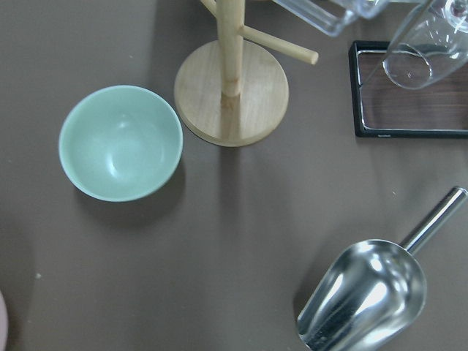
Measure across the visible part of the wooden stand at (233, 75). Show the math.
Real span ≈ 14.4 cm
Edge pixels: (193, 52), (286, 106)
Apparent span = √((286 - 193)² + (106 - 52)²) = 108 px
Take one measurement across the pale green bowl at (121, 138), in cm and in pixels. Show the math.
Real span ≈ 13.4 cm
Edge pixels: (58, 143), (182, 143)
Apparent span = 182 - 58 = 124 px
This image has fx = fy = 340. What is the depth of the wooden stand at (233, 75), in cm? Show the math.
Distance from the camera = focal length × real span / apparent span = 340 × 14.4 / 108 = 45.3 cm
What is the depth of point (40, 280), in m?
0.387
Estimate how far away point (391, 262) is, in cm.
36.8
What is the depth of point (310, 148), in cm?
43.3
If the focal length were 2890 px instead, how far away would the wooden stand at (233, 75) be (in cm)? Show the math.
Distance from the camera = focal length × real span / apparent span = 2890 × 14.4 / 108 = 385.3 cm
